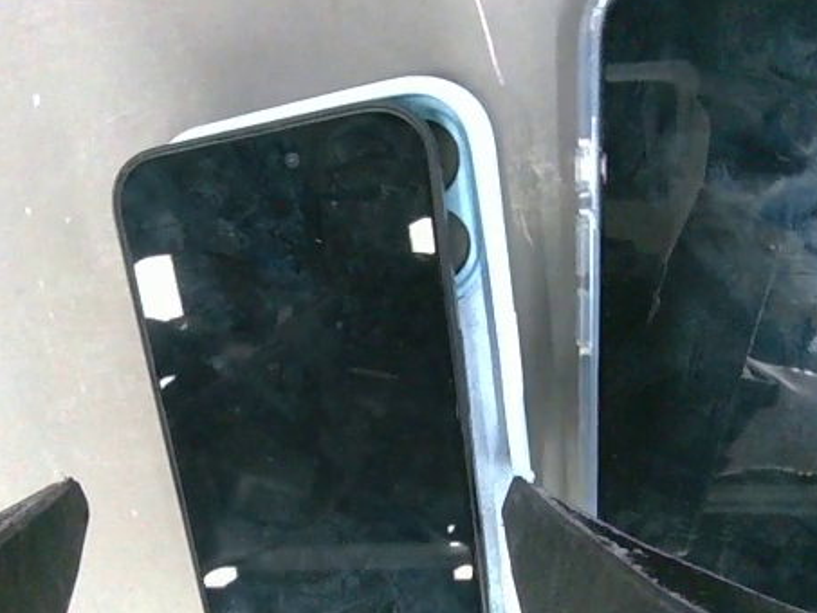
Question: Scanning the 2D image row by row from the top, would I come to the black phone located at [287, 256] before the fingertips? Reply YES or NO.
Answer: YES

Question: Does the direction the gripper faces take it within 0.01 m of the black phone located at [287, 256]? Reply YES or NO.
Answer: NO

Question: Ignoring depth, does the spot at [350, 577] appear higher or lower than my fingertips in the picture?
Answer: lower

